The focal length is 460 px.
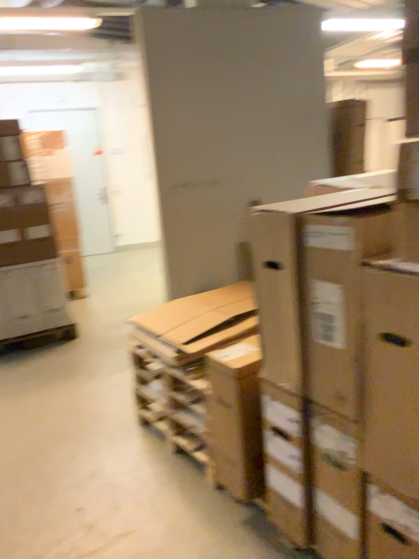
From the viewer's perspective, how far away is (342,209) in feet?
4.52

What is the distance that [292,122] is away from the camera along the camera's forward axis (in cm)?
349

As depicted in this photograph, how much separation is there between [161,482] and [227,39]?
2.88 metres

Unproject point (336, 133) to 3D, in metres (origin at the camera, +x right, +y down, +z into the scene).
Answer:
(0.98, -1.07, 3.55)

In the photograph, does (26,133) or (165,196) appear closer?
(165,196)

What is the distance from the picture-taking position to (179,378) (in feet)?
8.29

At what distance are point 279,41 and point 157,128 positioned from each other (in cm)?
111

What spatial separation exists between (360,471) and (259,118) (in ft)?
8.70

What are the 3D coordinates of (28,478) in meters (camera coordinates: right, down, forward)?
(-0.92, 1.05, 2.38)

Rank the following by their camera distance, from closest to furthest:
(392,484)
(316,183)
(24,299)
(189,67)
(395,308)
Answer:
(395,308) < (392,484) < (316,183) < (189,67) < (24,299)

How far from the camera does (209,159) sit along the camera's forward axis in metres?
3.39

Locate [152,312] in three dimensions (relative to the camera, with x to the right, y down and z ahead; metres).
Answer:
(-0.33, 0.23, 2.71)

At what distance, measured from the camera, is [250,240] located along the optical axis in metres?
3.50

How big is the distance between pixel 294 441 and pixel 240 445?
34cm

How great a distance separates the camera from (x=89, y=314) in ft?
15.2

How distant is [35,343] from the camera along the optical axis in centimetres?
406

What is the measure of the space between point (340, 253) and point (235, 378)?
0.75 m

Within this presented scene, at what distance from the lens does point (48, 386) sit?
3.31 meters

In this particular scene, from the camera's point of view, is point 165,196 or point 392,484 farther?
point 165,196

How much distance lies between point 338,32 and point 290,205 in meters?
2.54

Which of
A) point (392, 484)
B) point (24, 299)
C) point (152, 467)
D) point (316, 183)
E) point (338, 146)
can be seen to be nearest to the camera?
point (392, 484)

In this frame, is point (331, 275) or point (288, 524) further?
point (288, 524)

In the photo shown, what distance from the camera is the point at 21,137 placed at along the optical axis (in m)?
3.69
